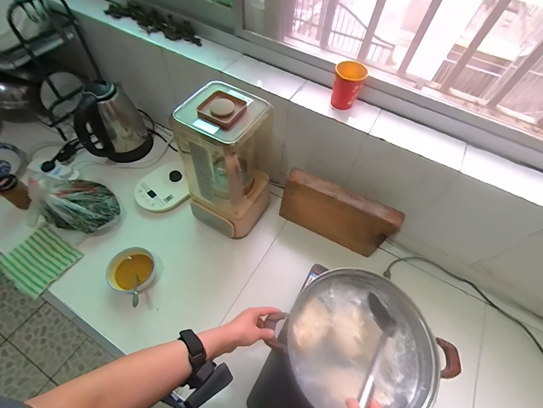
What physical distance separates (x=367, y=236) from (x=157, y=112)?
0.98 m

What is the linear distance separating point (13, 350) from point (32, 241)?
86.8cm

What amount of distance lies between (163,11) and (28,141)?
0.69 m

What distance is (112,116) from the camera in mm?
862

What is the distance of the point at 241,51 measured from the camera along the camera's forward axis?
777mm

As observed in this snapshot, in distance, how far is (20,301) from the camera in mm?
1292

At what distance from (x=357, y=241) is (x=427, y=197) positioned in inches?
8.16

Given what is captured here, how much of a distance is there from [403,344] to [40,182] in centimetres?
94.6

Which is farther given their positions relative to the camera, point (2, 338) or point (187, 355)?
point (2, 338)

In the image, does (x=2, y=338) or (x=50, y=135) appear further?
(x=2, y=338)

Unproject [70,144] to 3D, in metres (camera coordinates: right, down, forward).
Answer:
(-0.680, -0.202, 0.909)

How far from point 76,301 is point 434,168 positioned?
3.048ft

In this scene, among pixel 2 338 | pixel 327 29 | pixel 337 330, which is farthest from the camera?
pixel 2 338

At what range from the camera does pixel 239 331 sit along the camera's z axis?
1.537 ft

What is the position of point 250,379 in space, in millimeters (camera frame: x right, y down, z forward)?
(-50, 412, 632)

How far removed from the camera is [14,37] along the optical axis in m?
0.76

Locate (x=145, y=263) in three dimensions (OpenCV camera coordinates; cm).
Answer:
(-33.5, 15.7, 71.3)

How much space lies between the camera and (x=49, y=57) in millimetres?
845

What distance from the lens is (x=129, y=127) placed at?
0.94m

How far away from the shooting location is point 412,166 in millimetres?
608

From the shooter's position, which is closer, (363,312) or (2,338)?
(363,312)

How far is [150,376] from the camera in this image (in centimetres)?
35.7

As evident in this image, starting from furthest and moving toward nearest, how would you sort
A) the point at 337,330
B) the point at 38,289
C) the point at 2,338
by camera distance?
the point at 2,338, the point at 38,289, the point at 337,330
